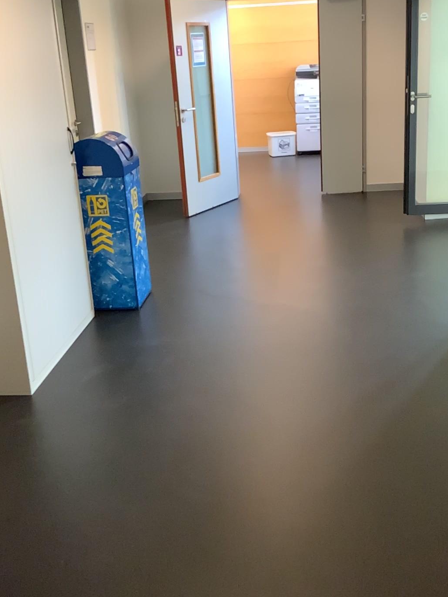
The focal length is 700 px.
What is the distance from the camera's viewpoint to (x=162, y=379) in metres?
3.47

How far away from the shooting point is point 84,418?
316 centimetres

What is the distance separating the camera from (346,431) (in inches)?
114

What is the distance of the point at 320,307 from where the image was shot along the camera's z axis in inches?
165

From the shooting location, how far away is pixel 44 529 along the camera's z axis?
2464mm

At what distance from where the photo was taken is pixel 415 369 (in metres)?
3.34

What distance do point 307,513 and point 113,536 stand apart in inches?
25.8

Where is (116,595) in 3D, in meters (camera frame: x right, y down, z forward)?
(-0.32, 0.88, 2.15)

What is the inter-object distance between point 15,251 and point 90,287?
1.13 meters

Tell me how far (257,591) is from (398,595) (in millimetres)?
409

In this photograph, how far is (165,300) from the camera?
14.8 feet

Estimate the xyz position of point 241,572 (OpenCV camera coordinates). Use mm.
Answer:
(54, 837, 2197)

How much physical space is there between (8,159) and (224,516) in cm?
183

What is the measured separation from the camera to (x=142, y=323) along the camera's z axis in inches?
165

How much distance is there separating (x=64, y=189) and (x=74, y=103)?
51 cm

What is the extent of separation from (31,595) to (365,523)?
1.07 meters

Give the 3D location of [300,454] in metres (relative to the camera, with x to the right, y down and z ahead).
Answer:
(0.30, 0.61, 2.76)

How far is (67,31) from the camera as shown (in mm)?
3831
